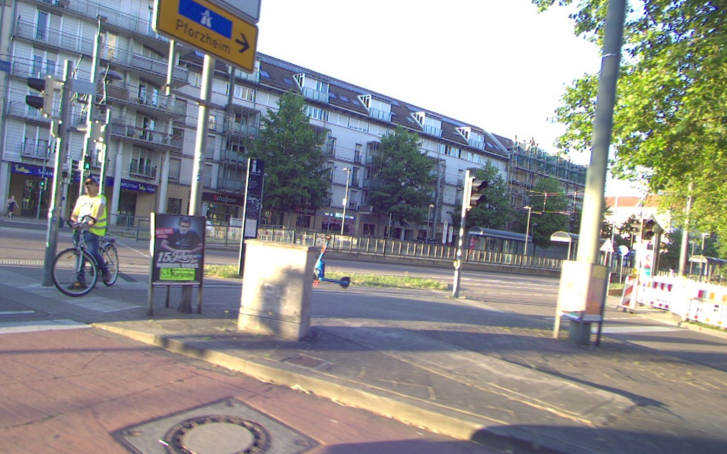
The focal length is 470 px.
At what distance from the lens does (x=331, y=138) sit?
55538 millimetres

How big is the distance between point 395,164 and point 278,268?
51628mm

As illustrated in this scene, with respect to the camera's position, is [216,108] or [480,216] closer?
[216,108]

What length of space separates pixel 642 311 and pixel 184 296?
16.1 meters

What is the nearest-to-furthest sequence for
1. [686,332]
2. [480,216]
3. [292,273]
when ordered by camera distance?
1. [292,273]
2. [686,332]
3. [480,216]

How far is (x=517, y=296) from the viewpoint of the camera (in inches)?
664

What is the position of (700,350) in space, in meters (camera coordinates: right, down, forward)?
(6.63, 2.36, 9.59)

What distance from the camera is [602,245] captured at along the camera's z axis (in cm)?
764

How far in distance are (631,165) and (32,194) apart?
42483mm

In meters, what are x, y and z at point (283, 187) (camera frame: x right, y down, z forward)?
(-7.92, -3.77, 46.35)

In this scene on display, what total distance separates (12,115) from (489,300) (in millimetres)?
36360

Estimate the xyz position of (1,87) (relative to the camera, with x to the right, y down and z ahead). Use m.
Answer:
(-25.97, -9.60, 33.03)

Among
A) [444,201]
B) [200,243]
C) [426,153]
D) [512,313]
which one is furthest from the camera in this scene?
[444,201]

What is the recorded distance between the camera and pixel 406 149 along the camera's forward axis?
2087 inches

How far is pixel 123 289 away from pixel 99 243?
80cm

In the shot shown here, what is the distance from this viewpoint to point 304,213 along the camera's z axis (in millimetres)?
53368

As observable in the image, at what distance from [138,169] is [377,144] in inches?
1115

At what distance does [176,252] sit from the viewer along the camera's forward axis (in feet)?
19.7

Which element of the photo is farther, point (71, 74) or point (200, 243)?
point (71, 74)

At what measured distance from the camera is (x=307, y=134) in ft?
142

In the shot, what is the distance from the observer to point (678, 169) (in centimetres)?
1885

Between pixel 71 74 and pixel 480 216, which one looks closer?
pixel 71 74

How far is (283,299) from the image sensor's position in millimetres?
5286
